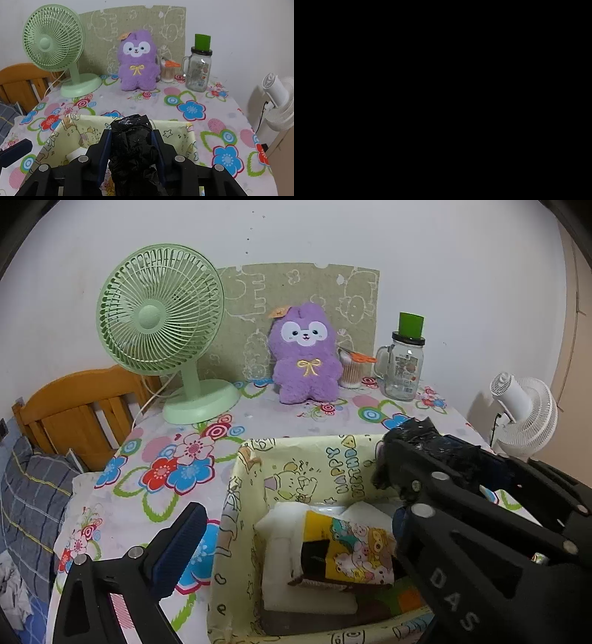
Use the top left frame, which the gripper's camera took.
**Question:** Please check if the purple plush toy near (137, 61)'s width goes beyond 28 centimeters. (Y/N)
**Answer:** N.

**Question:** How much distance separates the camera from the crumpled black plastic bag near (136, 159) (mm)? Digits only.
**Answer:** 97

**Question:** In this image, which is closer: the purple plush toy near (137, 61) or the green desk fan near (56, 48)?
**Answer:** green desk fan

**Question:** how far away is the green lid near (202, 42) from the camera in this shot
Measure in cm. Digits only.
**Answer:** 32.7

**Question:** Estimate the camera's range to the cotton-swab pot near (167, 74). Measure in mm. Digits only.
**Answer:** 456

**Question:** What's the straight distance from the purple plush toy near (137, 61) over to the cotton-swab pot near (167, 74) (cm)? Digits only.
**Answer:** 12.4

